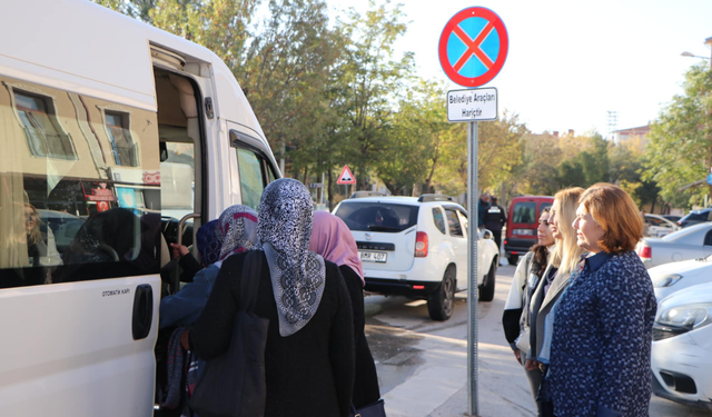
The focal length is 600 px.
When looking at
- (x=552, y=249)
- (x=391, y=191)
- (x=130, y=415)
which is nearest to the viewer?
(x=130, y=415)

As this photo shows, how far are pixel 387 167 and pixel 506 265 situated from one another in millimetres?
12463

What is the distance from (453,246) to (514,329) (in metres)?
5.59

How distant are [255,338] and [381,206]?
6547 millimetres

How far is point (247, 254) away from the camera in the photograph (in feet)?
7.50

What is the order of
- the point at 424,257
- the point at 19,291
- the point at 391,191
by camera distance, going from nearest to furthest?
the point at 19,291 → the point at 424,257 → the point at 391,191

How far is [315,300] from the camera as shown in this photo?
2.29 meters

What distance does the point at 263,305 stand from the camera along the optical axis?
225 centimetres

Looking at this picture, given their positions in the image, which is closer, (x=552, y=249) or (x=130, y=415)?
(x=130, y=415)

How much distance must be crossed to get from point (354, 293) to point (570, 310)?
3.09 feet

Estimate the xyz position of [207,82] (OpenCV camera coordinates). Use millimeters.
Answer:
(-921, -779, 3725)

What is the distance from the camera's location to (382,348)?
7.11 meters

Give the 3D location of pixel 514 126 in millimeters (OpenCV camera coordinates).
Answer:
(12551, -6517, 47562)

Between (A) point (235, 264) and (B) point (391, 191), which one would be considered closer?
(A) point (235, 264)

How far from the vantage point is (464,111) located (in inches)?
186

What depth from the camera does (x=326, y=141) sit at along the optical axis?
2572cm

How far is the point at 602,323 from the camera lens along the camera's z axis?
249 cm

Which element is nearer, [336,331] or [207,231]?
[336,331]

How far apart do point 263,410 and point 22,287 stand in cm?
98

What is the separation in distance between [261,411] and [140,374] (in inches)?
34.1

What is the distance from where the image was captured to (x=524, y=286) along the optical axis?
145 inches

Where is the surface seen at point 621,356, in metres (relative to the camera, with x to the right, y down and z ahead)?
(1.06, 0.59, 2.41)

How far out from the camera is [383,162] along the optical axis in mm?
28281
